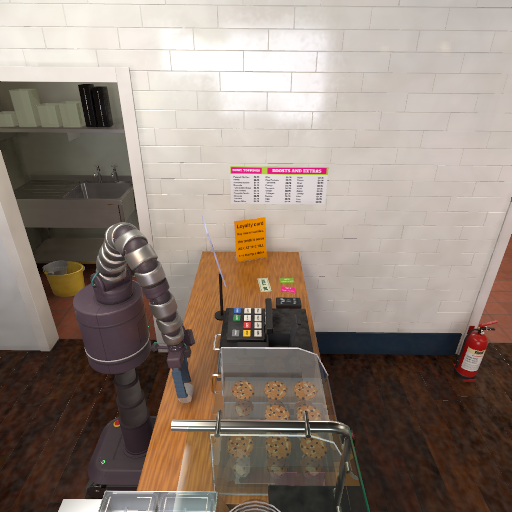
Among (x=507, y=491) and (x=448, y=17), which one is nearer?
(x=448, y=17)

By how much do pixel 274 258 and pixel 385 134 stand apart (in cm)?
103.9

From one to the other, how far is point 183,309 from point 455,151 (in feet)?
7.078

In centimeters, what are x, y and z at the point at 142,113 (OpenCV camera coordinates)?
(-67.0, -84.1, 222.4)

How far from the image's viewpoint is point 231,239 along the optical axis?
8.585 feet

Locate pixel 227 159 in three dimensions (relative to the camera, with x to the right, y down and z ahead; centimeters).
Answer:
(-17.8, -60.2, 235.1)

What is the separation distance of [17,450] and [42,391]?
0.465m

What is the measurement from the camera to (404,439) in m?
2.417

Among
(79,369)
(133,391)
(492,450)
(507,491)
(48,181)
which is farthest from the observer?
(48,181)

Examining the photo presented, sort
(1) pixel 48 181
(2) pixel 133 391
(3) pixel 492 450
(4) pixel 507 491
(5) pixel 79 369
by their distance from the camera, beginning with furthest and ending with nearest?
1. (1) pixel 48 181
2. (5) pixel 79 369
3. (3) pixel 492 450
4. (4) pixel 507 491
5. (2) pixel 133 391

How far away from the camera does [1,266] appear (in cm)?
272.3

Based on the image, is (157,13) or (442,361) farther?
(442,361)

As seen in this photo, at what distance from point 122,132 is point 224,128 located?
1802 millimetres

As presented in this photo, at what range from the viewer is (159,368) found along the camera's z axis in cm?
293.9

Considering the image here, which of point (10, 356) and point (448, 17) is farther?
point (10, 356)

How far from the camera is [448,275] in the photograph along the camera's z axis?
275.1 cm

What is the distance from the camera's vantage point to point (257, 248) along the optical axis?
8.321ft

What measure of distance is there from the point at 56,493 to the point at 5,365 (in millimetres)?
1288

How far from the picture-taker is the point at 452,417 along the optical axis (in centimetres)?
256.6

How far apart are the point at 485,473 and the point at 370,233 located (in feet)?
5.216

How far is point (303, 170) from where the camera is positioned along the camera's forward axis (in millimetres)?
2379

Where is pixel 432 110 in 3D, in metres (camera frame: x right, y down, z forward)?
(1.035, -0.853, 2.209)

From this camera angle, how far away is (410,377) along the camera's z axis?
287.8 centimetres
